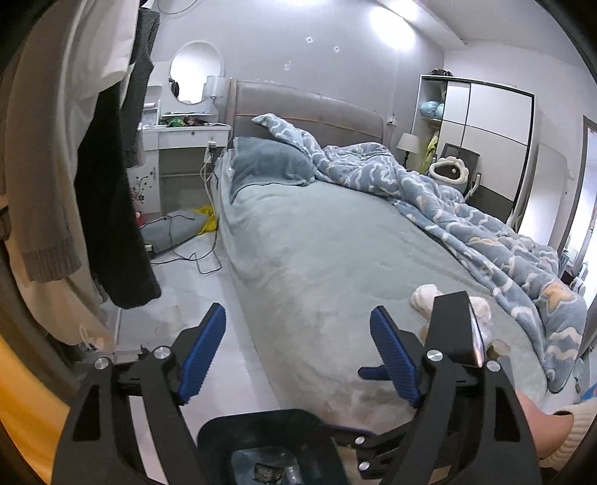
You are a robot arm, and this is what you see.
the point at [217, 410] distance to camera: 0.507 m
the point at [208, 273] z distance from camera: 1.043 m
the point at [208, 273]–the point at [335, 203] distance: 0.675 m
